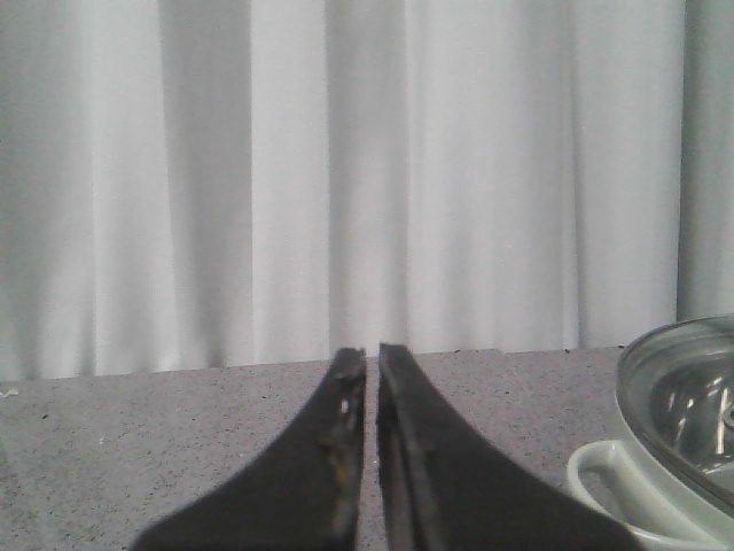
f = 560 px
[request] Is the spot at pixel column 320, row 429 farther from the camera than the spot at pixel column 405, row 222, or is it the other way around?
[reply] The spot at pixel column 405, row 222.
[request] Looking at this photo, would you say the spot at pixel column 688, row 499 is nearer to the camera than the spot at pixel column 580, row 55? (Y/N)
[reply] Y.
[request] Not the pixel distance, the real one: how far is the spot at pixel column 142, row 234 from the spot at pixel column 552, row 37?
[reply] About 19.1 inches.
